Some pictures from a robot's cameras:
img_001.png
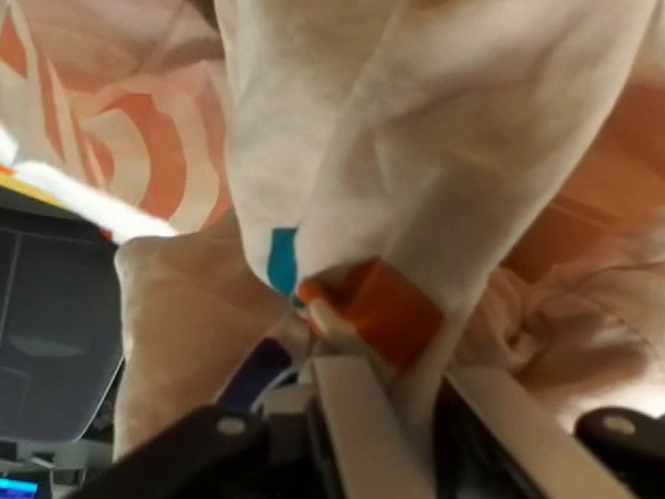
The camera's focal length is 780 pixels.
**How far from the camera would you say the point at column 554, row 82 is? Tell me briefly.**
5 in.

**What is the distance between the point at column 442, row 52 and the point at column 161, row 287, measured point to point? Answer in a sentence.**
The distance is about 4 in.

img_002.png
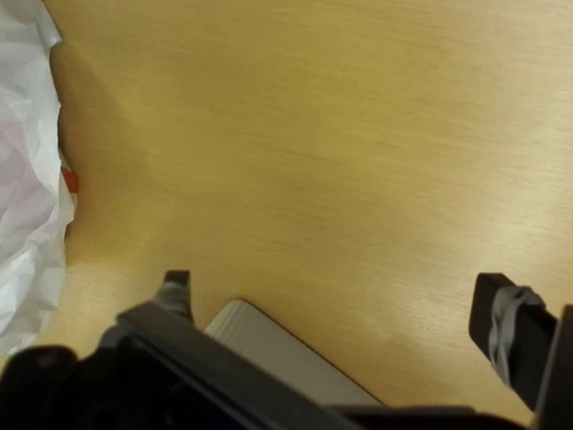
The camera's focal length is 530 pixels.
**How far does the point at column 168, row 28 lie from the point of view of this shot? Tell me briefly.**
Roughly 18 in from the viewpoint.

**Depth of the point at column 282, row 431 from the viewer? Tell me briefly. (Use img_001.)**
Close to 5 in.

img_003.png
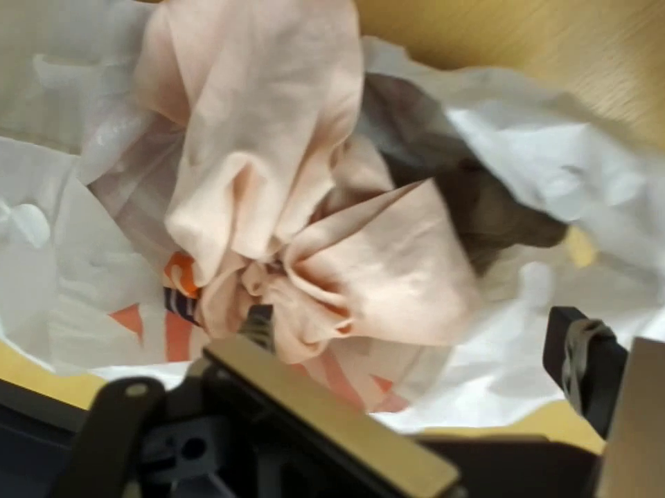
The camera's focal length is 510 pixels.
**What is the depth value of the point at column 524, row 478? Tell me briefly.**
Close to 3 in.

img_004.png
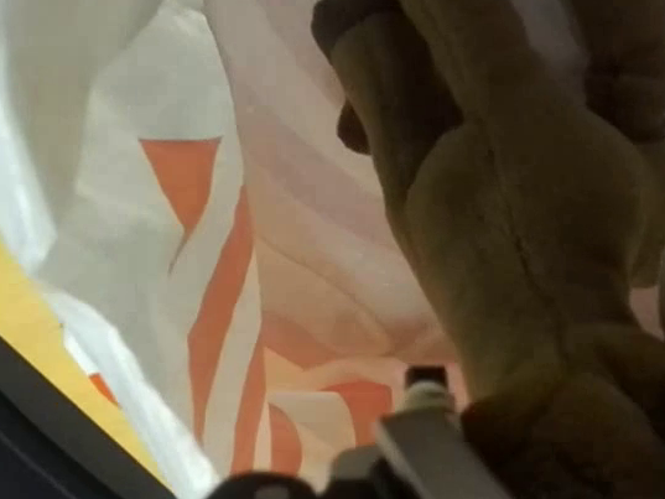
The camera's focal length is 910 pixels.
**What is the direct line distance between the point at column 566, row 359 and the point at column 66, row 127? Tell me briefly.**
Approximately 4 in.

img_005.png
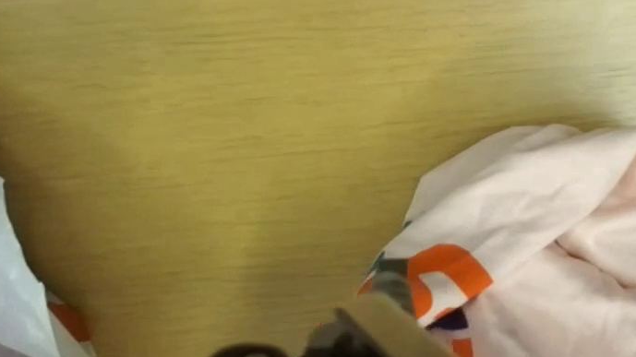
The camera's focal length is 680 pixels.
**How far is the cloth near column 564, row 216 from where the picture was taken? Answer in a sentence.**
That's 10 in.

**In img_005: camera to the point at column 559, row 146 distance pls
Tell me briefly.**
About 10 in.

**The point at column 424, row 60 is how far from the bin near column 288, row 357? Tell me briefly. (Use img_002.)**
About 11 in apart.

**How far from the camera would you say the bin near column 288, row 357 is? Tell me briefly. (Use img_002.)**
Somewhere near 19 in.

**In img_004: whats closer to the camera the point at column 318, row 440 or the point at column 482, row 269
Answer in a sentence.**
It's the point at column 482, row 269.

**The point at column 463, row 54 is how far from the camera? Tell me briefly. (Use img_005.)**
Estimated at 13 in.

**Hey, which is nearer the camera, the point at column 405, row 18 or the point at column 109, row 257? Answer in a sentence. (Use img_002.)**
The point at column 405, row 18 is closer to the camera.

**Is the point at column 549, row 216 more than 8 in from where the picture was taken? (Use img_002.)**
yes

